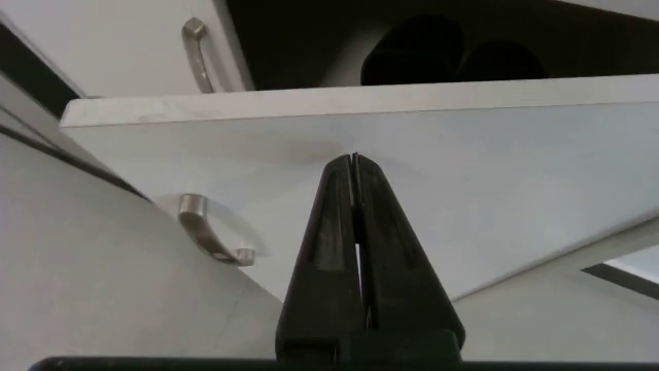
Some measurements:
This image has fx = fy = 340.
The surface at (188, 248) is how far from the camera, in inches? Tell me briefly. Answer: The z-distance from the camera to the surface at (188, 248) is 34.8 inches.
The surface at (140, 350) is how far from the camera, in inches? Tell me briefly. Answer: The z-distance from the camera to the surface at (140, 350) is 30.9 inches.
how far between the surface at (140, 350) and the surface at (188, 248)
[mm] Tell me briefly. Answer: The straight-line distance between the surface at (140, 350) and the surface at (188, 248) is 254 millimeters.
